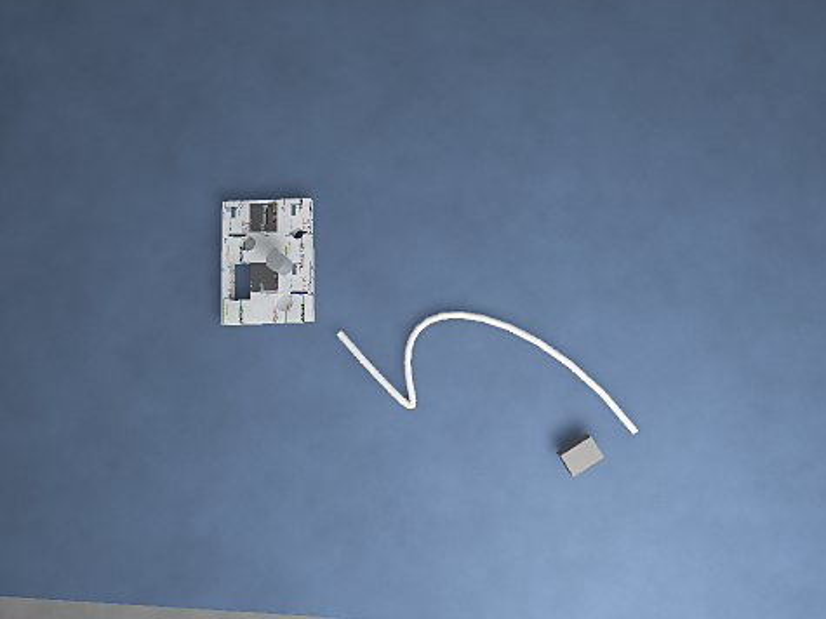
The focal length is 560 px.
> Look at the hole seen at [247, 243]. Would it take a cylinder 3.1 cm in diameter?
no
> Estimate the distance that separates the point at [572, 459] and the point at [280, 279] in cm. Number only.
32.8
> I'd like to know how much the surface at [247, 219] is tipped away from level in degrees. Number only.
0
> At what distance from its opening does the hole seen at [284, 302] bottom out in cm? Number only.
0.5
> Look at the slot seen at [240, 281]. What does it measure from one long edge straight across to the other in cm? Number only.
2.0
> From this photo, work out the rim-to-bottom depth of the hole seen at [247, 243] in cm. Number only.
0.9
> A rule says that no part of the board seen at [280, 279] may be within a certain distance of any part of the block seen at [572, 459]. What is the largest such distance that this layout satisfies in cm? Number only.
26.9
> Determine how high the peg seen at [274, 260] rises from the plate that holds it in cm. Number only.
3.2
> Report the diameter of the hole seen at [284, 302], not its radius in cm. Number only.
1.7
